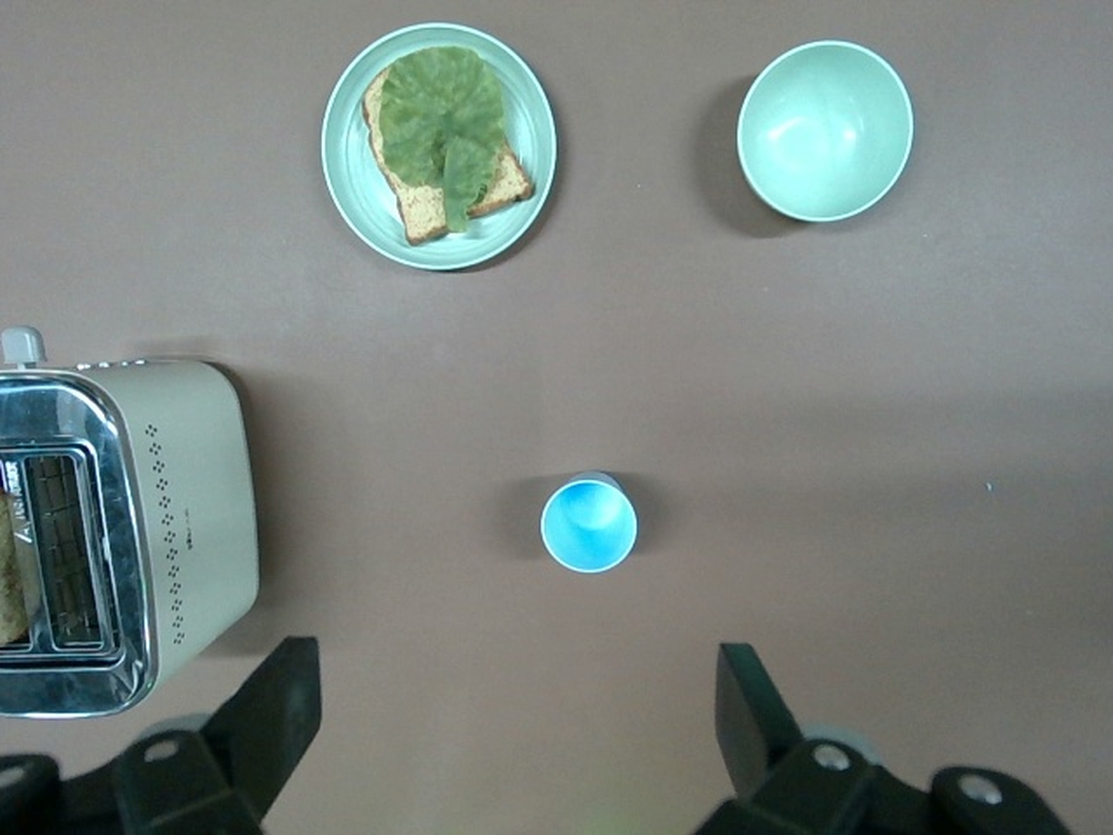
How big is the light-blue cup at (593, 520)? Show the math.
Actual span ≈ 8.3 cm
Edges: (550, 550), (627, 499)
Span in the image = sqrt((627 - 550)^2 + (550 - 499)^2) = 92 px
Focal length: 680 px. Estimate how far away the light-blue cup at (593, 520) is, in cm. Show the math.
Depth = focal length * actual span / span in the image = 680 * 8.3 / 92 = 61.3 cm
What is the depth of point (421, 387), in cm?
61.6
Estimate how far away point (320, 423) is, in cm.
62.4
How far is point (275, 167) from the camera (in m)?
0.592
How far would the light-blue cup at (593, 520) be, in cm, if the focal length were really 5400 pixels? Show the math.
Depth = focal length * actual span / span in the image = 5400 * 8.3 / 92 = 487.2 cm
